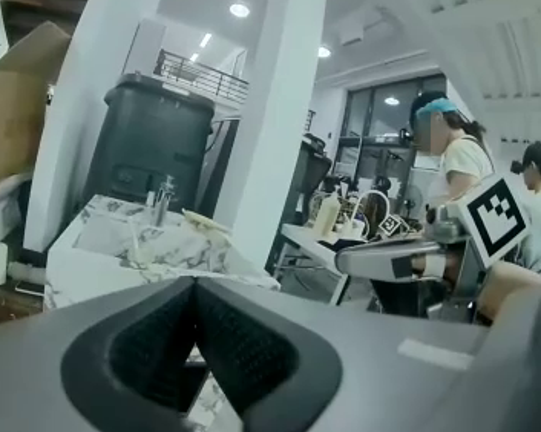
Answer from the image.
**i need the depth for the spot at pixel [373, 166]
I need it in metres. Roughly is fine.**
Estimated at 6.7 m.

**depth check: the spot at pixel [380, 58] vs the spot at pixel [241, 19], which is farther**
The spot at pixel [380, 58] is further away.

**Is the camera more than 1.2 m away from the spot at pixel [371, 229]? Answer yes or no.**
Yes

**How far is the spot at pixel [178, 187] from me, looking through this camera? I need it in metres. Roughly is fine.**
1.0 m, roughly.

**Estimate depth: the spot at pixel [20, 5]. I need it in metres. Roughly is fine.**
The spot at pixel [20, 5] sits about 0.7 m away.

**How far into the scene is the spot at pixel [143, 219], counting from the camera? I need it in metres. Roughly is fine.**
I'd estimate 0.7 m.

